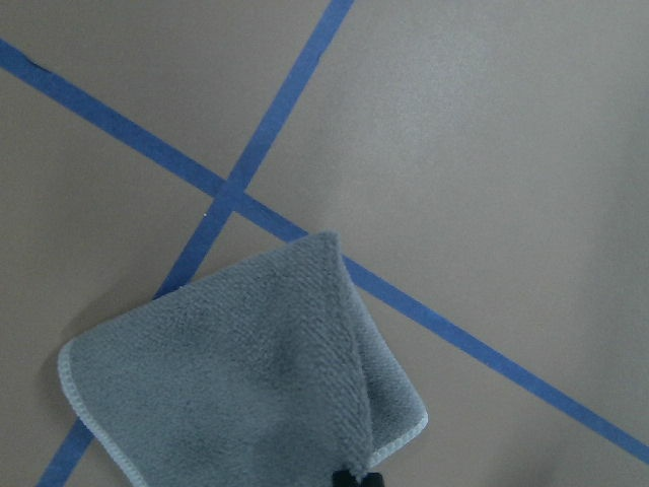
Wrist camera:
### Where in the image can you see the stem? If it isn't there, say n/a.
n/a

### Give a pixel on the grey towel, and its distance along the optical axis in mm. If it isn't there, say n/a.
(x=244, y=386), 205 mm

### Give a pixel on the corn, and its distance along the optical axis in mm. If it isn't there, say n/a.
n/a

